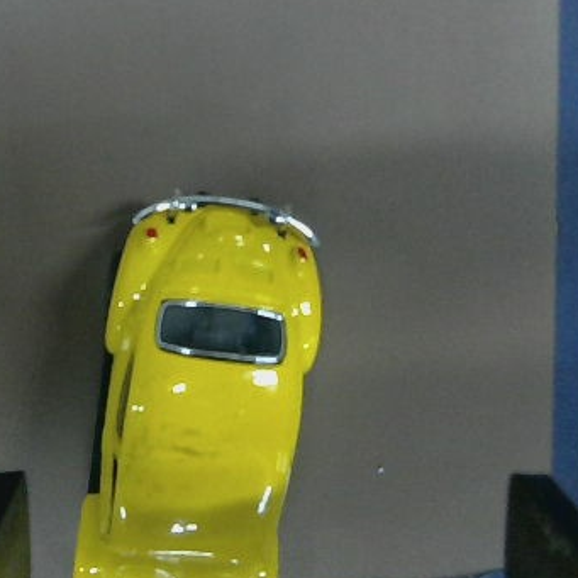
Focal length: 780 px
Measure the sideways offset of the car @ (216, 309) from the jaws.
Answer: Left by 9 millimeters
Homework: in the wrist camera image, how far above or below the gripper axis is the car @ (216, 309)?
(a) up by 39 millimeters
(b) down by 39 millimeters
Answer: (a)
